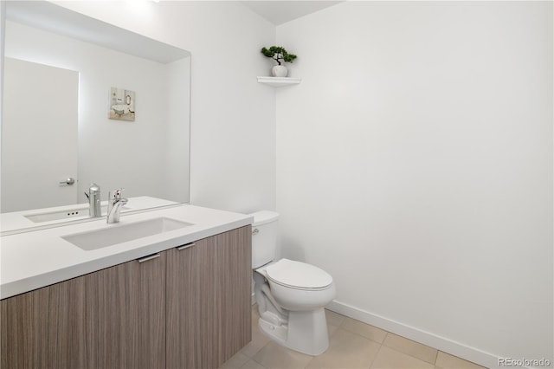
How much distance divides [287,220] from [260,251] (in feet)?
1.81

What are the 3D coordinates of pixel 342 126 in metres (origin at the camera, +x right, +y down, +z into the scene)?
(0.49, -0.44, 2.12)

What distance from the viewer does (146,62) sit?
1591mm

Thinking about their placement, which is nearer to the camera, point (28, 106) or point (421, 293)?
point (28, 106)

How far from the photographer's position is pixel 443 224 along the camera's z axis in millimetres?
1759

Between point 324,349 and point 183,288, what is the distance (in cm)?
108

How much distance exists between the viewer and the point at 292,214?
2.45 m

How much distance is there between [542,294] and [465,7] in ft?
5.38

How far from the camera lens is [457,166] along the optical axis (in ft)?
5.56

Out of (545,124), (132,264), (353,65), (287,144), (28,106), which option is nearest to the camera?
(132,264)

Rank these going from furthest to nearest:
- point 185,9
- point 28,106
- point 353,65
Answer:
point 353,65, point 185,9, point 28,106

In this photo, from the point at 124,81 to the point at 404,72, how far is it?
1698 mm

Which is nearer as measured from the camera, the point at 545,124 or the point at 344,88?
the point at 545,124

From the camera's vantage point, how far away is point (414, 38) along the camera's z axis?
1804mm

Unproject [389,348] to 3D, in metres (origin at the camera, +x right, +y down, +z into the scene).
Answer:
(0.71, 1.04, 1.78)

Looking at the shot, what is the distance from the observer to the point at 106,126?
1.44 meters

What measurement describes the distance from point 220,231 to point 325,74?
152cm

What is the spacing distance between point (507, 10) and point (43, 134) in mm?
2389

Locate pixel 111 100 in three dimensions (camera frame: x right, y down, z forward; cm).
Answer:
(-85, -43, 145)

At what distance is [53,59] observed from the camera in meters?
1.25

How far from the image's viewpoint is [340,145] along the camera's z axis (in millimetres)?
2141

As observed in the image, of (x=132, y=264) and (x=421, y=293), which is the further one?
(x=421, y=293)

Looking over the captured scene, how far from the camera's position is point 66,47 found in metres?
1.29
